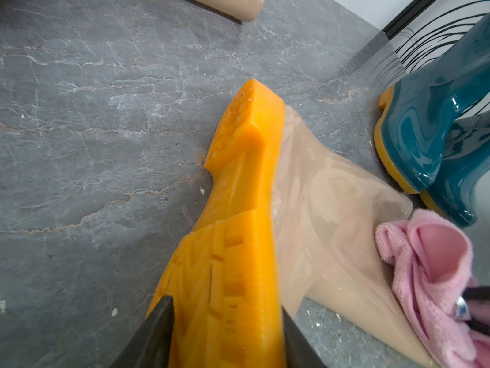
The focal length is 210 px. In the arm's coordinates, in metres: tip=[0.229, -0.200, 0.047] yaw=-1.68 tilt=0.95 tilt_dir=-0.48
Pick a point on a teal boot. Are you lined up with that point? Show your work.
Teal boot: pixel (430, 97)
Spot straight below the gripper: (219, 302)
Offset right in the image: about 0.344 m
Offset up in the image: about 0.241 m
Image right, in the arm's axes = (cos(yaw), sin(yaw)) = (cos(-1.68), sin(-1.68)) = (-0.109, -0.994)
Image up, in the arm's axes = (-sin(yaw), cos(yaw)) = (0.994, -0.109)
Move = offset right * image right + offset up * image up = 0.344 * (-0.109, -0.994) + 0.241 * (0.994, -0.109) = (0.202, -0.368) m
Target = tip + move = (0.229, -0.200) + (0.202, -0.368) = (0.431, -0.568) m
Length of the move = sqrt(0.202^2 + (-0.368)^2) = 0.420 m
Lined up (within 0.02 m)? 0.420 >= 0.02, so no
